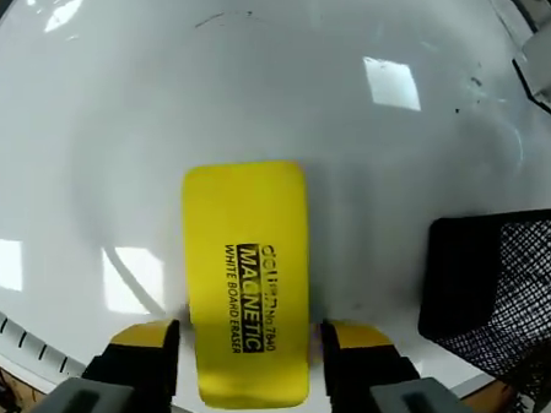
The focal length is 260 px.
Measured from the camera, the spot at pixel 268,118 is 13.1 centimetres away.
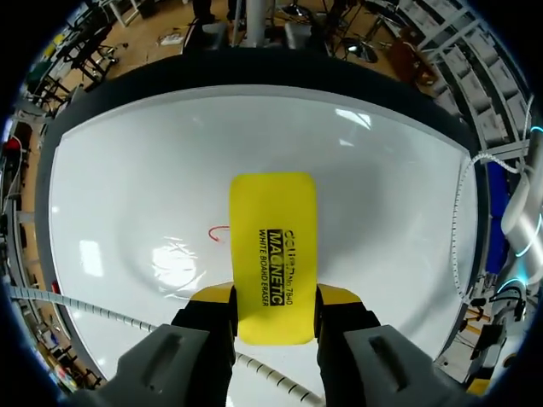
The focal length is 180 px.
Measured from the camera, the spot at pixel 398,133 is 17.8 centimetres away.
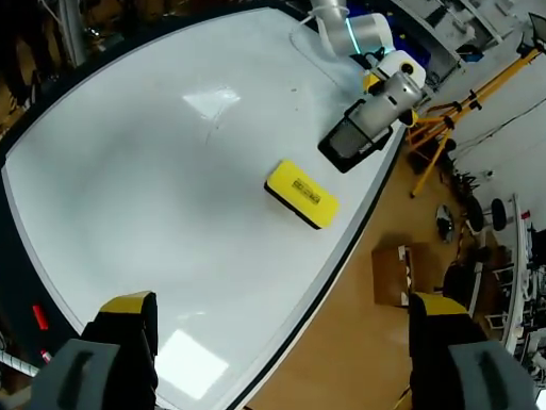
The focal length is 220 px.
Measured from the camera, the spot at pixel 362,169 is 40.6 centimetres away.
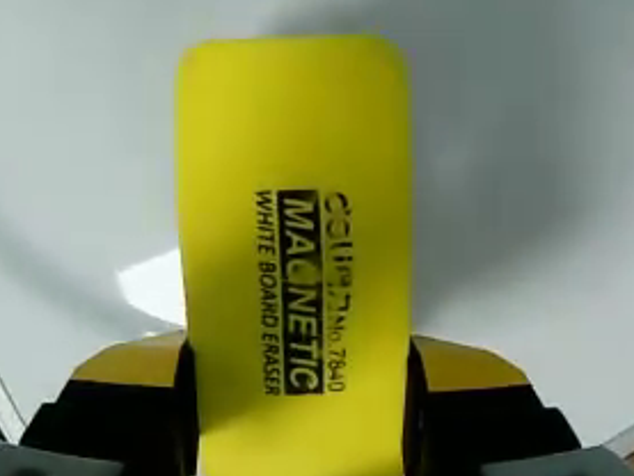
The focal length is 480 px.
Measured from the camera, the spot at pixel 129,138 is 14.9 centimetres away.
